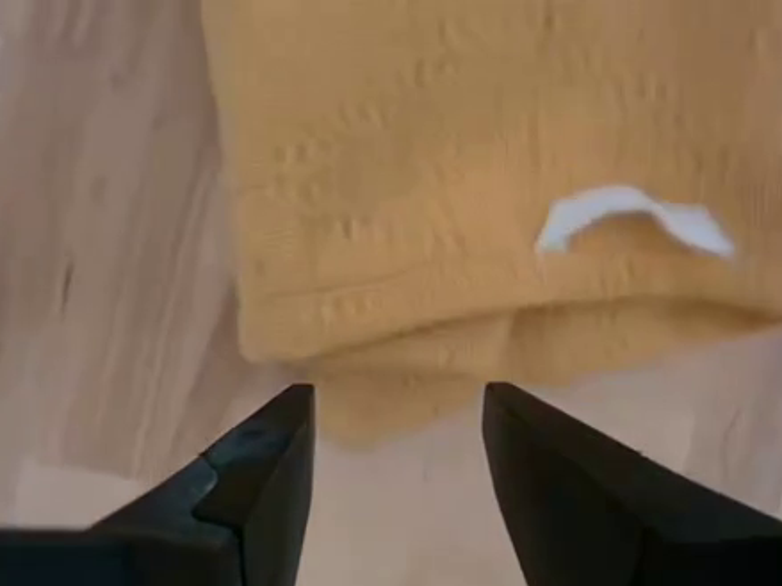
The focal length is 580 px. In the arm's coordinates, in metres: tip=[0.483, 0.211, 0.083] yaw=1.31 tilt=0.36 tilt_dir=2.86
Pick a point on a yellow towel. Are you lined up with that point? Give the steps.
Yellow towel: pixel (426, 116)
Where the gripper would land: (380, 381)
Error right in the image: about 0.011 m
Error up in the image: about 0.075 m
Image right, in the arm's axes = (cos(yaw), sin(yaw)) = (cos(1.31), sin(1.31)) = (0.258, 0.966)
Image up, in the arm's axes = (-sin(yaw), cos(yaw)) = (-0.966, 0.258)
Move = error right * image right + error up * image up = 0.011 * (0.258, 0.966) + 0.075 * (-0.966, 0.258) = (-0.070, 0.030) m
Target = tip + move = (0.483, 0.211) + (-0.070, 0.030) = (0.413, 0.241) m
Length of the move = sqrt((-0.070)^2 + 0.030^2) = 0.076 m
Lined up (within 0.02 m)? 0.076 >= 0.02, so no
